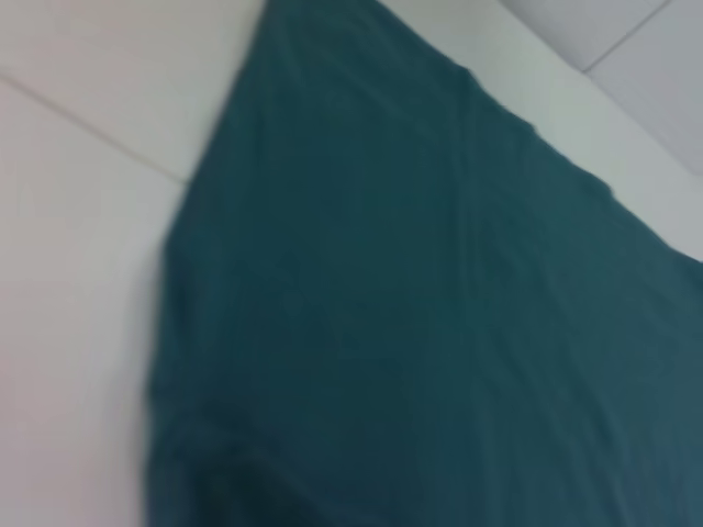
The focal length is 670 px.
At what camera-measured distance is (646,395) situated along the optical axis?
462mm

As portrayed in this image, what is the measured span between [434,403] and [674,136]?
77.8 centimetres

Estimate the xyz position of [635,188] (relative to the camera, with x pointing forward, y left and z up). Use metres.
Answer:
(0.729, -0.315, 0.086)

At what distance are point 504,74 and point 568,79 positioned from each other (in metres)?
0.181

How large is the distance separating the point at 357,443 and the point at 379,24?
0.355 meters

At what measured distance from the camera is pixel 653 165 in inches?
32.88

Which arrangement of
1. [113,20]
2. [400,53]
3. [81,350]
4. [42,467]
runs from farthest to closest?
[400,53] > [113,20] > [81,350] > [42,467]

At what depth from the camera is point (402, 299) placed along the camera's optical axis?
34.4cm

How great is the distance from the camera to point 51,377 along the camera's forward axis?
207 mm

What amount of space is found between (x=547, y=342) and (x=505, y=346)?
0.153ft

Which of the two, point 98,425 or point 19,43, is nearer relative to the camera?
point 98,425

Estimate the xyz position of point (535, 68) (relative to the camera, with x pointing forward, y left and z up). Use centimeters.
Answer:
(73.7, -20.9, 21.8)

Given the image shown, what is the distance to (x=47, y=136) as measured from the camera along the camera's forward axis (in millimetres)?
257

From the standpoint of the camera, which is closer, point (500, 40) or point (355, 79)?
point (355, 79)

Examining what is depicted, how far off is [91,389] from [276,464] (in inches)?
2.64

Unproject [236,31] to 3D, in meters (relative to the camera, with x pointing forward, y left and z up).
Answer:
(0.386, 0.062, 0.136)

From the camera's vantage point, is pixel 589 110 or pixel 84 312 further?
pixel 589 110

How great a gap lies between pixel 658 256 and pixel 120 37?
20.59 inches

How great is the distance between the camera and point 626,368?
1.532 ft

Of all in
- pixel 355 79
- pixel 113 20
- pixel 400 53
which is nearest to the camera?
pixel 113 20

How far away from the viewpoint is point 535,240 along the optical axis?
0.486 m

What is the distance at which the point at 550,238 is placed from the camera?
0.504m

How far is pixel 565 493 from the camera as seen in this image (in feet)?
1.114
